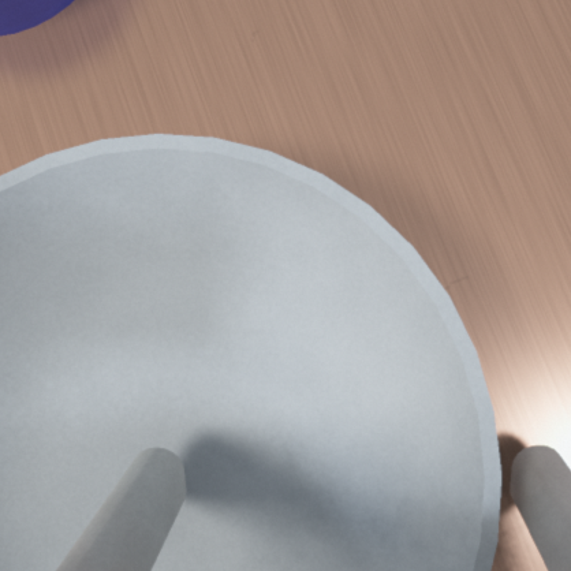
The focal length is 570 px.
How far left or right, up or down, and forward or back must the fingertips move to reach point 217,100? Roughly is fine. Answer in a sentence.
The TCP reaches point 217,100 after a tool-frame translation of 1 in left, 3 in up and 2 in forward.
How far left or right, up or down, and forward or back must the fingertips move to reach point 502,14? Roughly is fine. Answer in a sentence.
The TCP reaches point 502,14 after a tool-frame translation of 1 in right, 4 in up and 2 in forward.
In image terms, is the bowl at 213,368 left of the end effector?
yes
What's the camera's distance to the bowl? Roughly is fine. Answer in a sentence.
The bowl is at a depth of 5 in.
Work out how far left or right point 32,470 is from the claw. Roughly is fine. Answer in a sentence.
Seen from the wrist camera, point 32,470 is offset from the fingertips by 3 in left.
